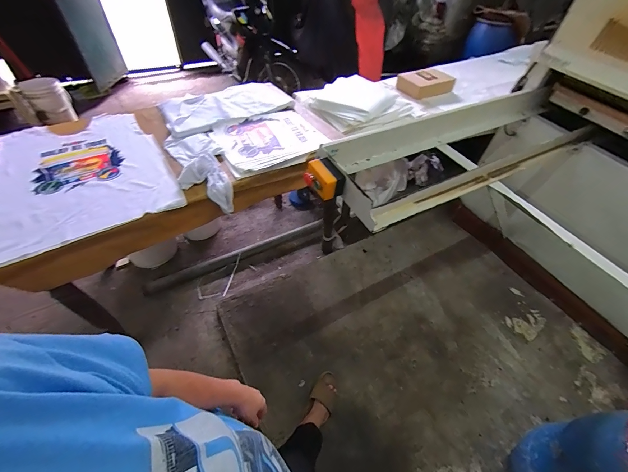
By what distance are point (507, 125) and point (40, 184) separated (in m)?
1.912

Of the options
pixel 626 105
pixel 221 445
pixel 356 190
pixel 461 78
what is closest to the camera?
pixel 221 445

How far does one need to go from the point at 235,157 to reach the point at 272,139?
0.171 metres

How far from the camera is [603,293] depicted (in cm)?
128.7

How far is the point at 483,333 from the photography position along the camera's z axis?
139.4 centimetres

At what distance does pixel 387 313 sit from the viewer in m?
1.434

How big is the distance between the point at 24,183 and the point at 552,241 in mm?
2230

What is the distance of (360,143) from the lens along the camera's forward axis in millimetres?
972

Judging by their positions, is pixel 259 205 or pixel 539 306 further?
pixel 259 205

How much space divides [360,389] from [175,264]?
1.184 metres

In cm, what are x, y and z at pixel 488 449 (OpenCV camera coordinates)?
(67.4, 82.6, 110.5)

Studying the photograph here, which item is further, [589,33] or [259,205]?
[259,205]

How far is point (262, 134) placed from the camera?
1.167 m

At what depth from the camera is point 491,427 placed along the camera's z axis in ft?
3.777

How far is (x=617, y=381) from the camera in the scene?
1.254m

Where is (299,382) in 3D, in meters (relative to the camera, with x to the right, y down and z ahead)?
(-0.063, 0.617, 1.203)

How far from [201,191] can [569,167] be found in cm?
152.9

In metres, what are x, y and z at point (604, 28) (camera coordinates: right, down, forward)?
(1.040, -0.739, 1.021)

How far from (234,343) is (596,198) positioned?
5.226ft

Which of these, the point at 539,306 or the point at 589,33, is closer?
the point at 589,33

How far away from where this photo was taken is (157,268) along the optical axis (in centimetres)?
166.0

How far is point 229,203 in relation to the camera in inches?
39.08

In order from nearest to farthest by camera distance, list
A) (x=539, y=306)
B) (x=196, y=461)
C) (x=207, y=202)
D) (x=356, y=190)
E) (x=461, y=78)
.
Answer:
1. (x=196, y=461)
2. (x=356, y=190)
3. (x=207, y=202)
4. (x=539, y=306)
5. (x=461, y=78)
